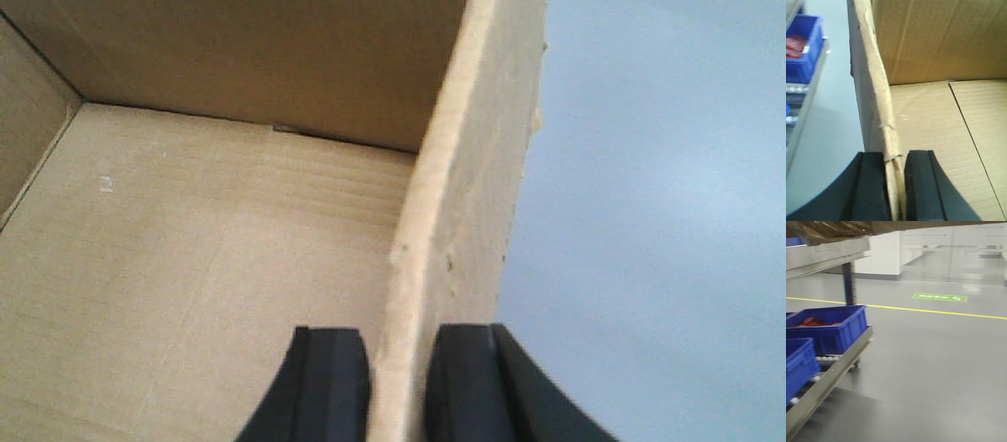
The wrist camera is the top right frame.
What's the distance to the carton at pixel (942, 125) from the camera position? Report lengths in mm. 327
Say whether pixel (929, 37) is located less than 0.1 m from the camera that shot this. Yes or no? No
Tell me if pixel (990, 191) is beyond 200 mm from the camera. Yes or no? Yes
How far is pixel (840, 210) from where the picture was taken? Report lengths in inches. 2.6
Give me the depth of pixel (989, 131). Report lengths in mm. 330
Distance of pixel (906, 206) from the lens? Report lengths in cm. 8.5
